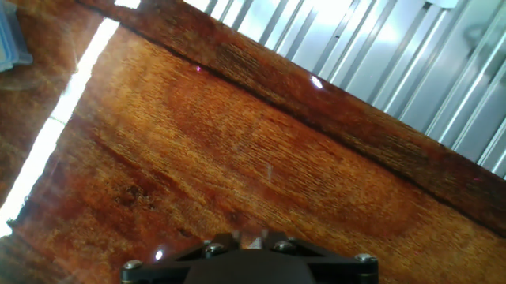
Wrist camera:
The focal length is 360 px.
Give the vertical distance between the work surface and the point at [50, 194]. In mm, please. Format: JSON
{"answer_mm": 0}
